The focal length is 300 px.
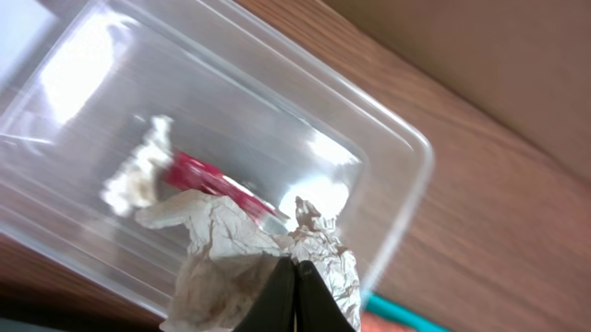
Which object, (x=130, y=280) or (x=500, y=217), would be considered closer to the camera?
(x=130, y=280)

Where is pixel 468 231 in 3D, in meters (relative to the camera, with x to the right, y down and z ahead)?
(0.190, 0.071, 0.329)

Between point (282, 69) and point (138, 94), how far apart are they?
13.8cm

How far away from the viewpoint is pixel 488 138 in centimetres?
34.0

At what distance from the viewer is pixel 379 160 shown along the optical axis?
316mm

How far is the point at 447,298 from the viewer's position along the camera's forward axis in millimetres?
320

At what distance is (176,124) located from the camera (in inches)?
11.11

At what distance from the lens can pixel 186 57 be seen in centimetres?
28.7

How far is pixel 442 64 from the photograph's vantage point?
0.304 metres

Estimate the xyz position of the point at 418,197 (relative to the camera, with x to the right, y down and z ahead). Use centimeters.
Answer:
(13.1, 3.3, 32.1)

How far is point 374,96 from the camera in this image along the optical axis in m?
0.318

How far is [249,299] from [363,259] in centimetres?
22.5

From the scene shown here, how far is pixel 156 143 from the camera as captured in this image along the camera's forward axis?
276mm

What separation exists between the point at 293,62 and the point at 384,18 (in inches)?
3.95

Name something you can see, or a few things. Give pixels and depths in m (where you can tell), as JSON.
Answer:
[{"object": "crumpled white tissue", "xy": [231, 249]}, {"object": "white scrap", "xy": [138, 175], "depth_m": 0.261}, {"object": "clear tub", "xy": [397, 138]}, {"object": "red wrapper", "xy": [199, 175], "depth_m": 0.261}]

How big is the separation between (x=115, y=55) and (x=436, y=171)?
0.341 metres

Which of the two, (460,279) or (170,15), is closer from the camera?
(170,15)

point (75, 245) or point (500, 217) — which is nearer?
point (75, 245)
